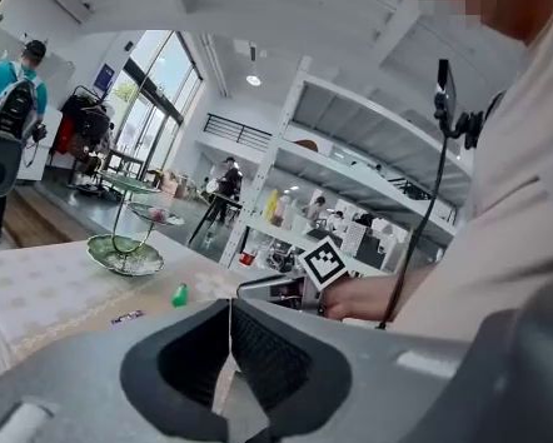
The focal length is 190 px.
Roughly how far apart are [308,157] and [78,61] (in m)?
3.657

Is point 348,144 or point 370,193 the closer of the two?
point 370,193

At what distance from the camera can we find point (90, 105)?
162.5 centimetres

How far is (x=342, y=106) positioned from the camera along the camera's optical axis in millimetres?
1070

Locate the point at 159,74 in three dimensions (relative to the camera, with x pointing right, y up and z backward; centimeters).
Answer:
(-284.6, 385.8, -344.9)

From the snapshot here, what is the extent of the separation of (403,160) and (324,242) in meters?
1.524

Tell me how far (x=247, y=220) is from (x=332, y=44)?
175.9 cm

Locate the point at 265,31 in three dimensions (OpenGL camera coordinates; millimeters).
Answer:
(4, 1771, -1313)

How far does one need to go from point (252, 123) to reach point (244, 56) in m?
2.385

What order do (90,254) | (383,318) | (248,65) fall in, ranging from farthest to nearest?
(248,65), (90,254), (383,318)

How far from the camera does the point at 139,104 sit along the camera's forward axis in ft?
10.969

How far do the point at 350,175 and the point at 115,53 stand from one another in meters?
4.216

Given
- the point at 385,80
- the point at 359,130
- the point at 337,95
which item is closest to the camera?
the point at 337,95

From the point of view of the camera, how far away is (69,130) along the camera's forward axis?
1.502 meters

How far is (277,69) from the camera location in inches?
191.90

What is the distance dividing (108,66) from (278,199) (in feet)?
12.598

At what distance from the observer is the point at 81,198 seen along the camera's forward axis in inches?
65.81

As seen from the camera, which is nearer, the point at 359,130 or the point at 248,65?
the point at 359,130

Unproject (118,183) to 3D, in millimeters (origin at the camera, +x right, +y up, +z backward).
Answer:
(-361, 86, -335)

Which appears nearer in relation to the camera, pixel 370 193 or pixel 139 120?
pixel 370 193

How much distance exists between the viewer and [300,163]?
107.9 centimetres

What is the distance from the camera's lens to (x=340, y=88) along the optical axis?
0.922 meters

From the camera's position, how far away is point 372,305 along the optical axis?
0.963ft
